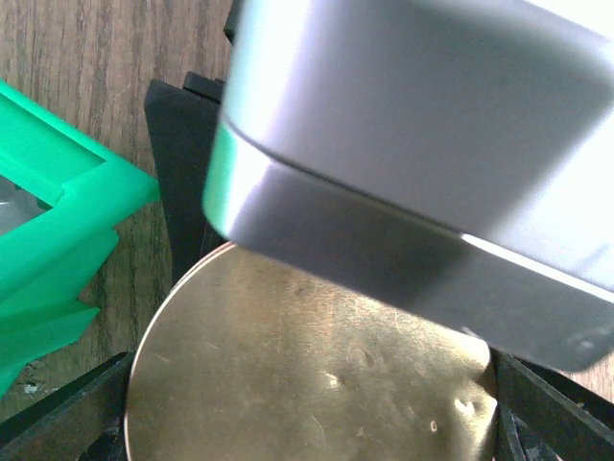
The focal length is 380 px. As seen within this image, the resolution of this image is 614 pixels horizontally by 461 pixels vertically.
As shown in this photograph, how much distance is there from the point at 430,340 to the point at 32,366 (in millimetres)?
142

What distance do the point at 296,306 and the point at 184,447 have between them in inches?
1.50

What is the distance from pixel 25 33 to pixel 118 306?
11.1cm

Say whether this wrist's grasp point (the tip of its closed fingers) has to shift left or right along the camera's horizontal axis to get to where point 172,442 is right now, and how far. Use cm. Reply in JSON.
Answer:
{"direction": "left", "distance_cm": 3.0}

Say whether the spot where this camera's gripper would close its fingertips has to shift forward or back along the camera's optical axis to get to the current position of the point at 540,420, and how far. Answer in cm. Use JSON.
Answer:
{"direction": "back", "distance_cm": 2.5}

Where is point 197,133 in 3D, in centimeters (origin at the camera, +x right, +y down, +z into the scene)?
(-2.9, -2.5, 9.4)

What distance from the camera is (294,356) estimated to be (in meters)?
0.081

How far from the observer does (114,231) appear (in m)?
0.133

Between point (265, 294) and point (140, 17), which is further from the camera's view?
point (140, 17)

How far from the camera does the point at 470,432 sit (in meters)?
0.083

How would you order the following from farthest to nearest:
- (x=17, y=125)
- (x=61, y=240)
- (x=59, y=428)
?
(x=17, y=125) → (x=61, y=240) → (x=59, y=428)

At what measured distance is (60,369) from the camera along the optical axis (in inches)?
5.42

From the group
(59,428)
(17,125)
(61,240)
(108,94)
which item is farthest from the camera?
(108,94)

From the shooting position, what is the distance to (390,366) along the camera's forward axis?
82 millimetres

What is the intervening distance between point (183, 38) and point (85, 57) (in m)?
0.038

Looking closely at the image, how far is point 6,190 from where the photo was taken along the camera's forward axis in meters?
0.134

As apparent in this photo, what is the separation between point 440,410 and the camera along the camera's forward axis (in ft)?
0.273

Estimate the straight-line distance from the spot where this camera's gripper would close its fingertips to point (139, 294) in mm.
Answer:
82

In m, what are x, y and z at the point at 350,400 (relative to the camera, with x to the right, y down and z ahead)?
(0.009, 0.036, 0.082)

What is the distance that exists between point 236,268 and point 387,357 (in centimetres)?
3.8

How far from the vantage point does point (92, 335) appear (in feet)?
0.458

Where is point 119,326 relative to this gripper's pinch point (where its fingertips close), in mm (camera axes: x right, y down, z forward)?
(-73, 0, 46)

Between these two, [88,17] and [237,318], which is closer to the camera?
[237,318]

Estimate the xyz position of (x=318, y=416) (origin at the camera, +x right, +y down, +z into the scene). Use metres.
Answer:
(0.002, 0.040, 0.081)

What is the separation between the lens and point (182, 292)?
80 mm

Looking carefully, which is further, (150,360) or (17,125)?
(17,125)

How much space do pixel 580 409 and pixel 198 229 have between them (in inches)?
3.70
